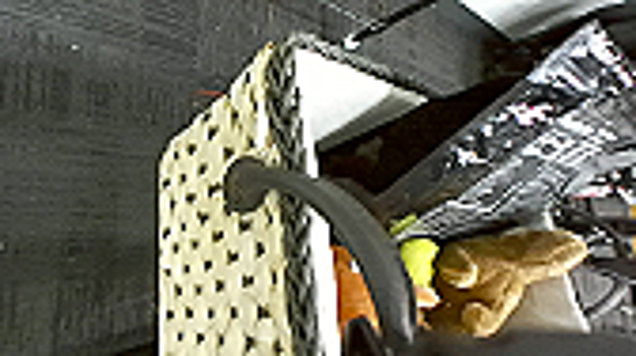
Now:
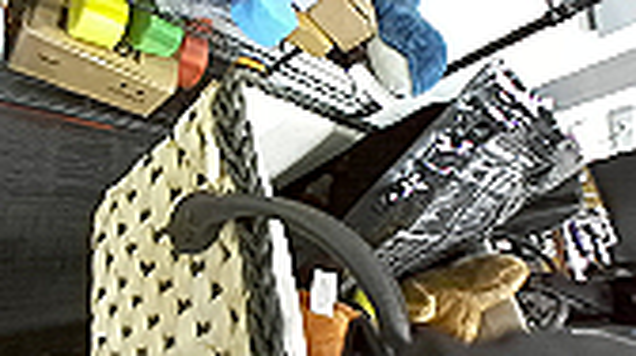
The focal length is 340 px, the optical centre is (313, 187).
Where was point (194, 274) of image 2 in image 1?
[242, 231]
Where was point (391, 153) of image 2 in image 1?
[451, 123]
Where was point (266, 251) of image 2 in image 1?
[305, 225]
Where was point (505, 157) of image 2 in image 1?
[582, 131]
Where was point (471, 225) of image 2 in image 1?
[530, 198]
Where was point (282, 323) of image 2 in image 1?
[316, 293]
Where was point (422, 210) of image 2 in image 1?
[476, 182]
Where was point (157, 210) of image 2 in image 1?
[213, 165]
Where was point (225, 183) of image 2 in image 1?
[271, 152]
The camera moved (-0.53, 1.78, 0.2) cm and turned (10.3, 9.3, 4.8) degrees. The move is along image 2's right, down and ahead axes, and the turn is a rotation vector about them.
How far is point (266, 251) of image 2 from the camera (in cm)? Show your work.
In image 1: (305, 225)
Lens distortion: small
Without the rotation = (305, 225) rotated by (-10.3, -9.3, -4.8) degrees = (254, 293)
Parallax in y = 293 - 251 = 42 px
Pixels from centre = 293 - 187 = 106 px
Depth = (focal length * move down - pixels from centre * move ahead) / parallax = (340 * 1.78 - 106 * 0.2) / 42 = (605.2 - 21.2) / 42 = 584 / 42 = 13.9 cm
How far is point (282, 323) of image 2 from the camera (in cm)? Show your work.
In image 1: (316, 293)
Lens distortion: small
Without the rotation = (316, 293) rotated by (-10.3, -9.3, -4.8) degrees = (271, 368)
Parallax in y = 368 - 323 = 45 px
Pixels from centre = 368 - 187 = 181 px
Depth = (focal length * move down - pixels from centre * move ahead) / parallax = (340 * 1.78 - 181 * 0.2) / 45 = (605.2 - 36.2) / 45 = 569 / 45 = 12.6 cm
